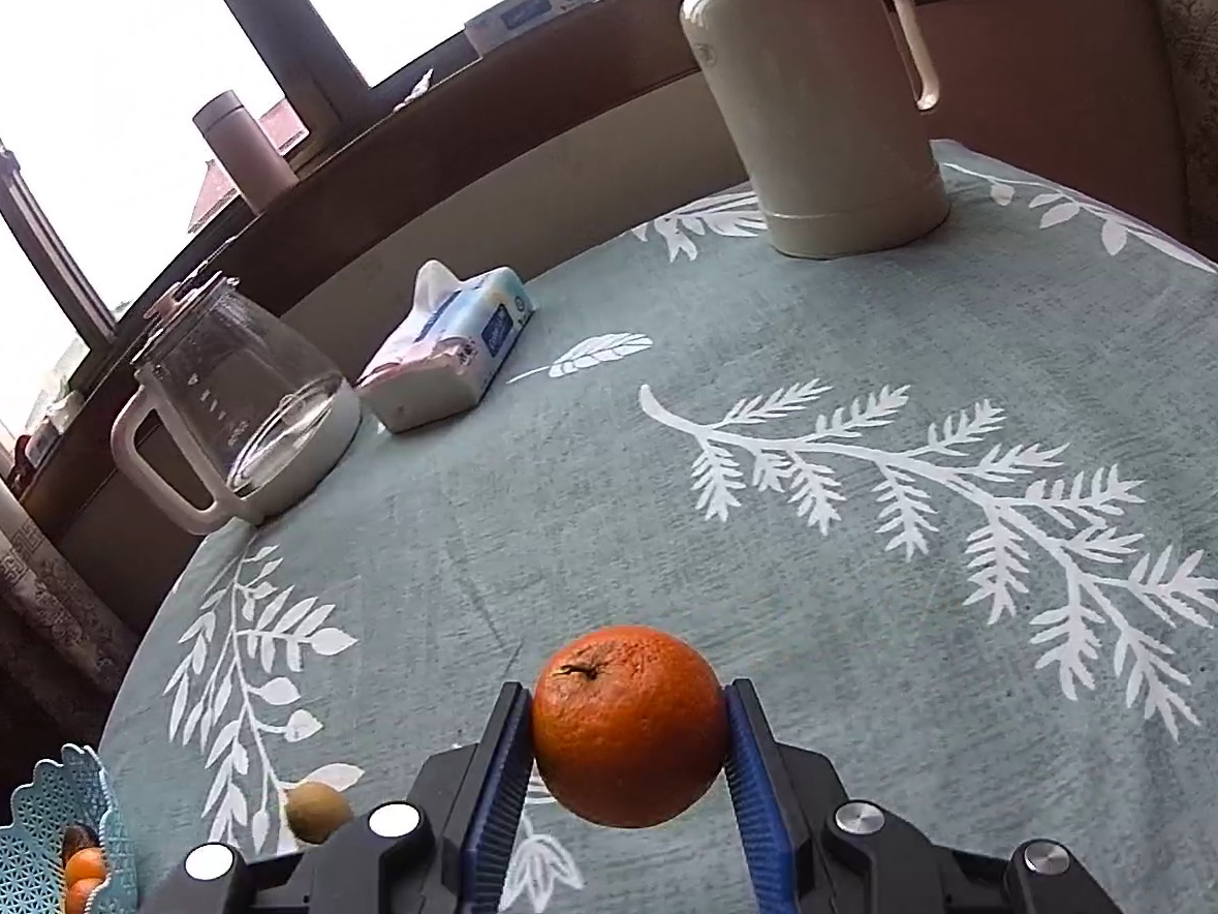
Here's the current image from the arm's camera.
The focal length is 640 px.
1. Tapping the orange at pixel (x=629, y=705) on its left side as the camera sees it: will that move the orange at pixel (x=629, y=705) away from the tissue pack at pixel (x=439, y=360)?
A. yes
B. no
A
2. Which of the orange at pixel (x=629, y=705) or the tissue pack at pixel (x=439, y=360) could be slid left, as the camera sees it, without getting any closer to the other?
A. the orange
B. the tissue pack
B
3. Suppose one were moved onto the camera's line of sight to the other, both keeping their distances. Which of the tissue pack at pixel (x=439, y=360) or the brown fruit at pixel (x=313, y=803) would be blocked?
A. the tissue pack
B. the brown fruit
A
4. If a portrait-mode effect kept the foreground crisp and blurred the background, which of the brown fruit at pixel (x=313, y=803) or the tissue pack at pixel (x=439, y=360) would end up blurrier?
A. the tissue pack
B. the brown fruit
A
